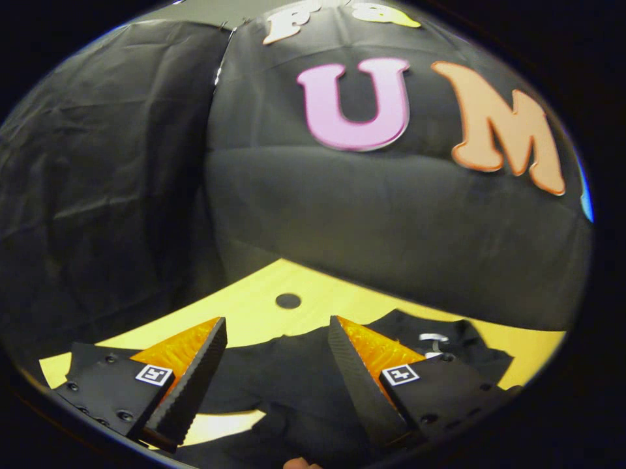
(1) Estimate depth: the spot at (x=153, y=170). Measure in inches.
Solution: I'd say 19.8 inches.
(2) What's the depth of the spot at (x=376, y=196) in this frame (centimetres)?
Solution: About 43.3 centimetres from the camera.
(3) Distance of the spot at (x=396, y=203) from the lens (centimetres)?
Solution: 41.3 centimetres, roughly.
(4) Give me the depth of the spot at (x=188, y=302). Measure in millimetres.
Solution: 714 millimetres from the camera.
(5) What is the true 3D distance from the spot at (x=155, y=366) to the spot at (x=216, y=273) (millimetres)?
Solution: Roughly 713 millimetres.
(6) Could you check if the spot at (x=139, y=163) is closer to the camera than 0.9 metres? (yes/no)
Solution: Yes.
